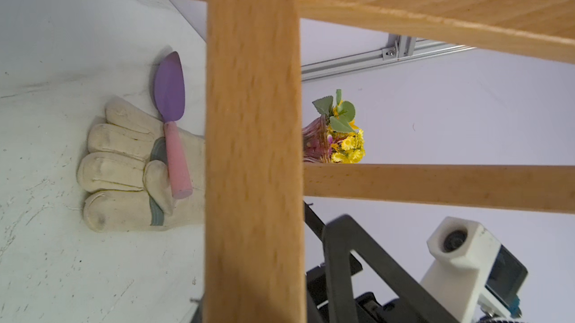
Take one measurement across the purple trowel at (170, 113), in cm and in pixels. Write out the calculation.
Real span ~ 20.2 cm
Opposite edges: (166, 57), (177, 198)
Span in pixels = sqrt((177 - 166)**2 + (198 - 57)**2) = 141 px
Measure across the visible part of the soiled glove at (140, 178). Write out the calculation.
Real span ~ 13.6 cm
Opposite edges: (140, 110), (140, 229)
Span in pixels = 229 - 110 = 119 px
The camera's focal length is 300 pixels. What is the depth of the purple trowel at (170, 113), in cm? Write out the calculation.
Depth = focal length * real span / span in pixels = 300 * 20.2 / 141 = 43.0 cm
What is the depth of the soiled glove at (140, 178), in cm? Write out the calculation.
Depth = focal length * real span / span in pixels = 300 * 13.6 / 119 = 34.3 cm
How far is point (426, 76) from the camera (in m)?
0.66
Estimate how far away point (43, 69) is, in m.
0.27
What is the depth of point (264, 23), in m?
0.07
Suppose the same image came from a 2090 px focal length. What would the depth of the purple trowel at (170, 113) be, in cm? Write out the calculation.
Depth = focal length * real span / span in pixels = 2090 * 20.2 / 141 = 299.4 cm
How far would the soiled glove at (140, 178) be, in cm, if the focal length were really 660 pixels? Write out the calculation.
Depth = focal length * real span / span in pixels = 660 * 13.6 / 119 = 75.4 cm
